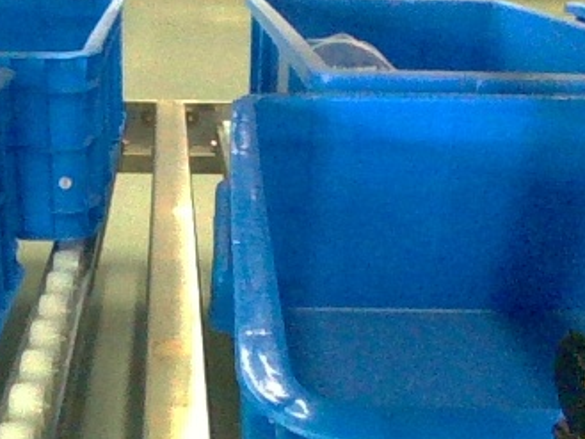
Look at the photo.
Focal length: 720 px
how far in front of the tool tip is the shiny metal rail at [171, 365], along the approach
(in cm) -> About 27.0 cm.
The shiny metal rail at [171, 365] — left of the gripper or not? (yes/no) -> Yes.
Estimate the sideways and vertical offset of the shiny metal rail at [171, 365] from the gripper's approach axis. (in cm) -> Left 2.1 cm / down 26.0 cm.
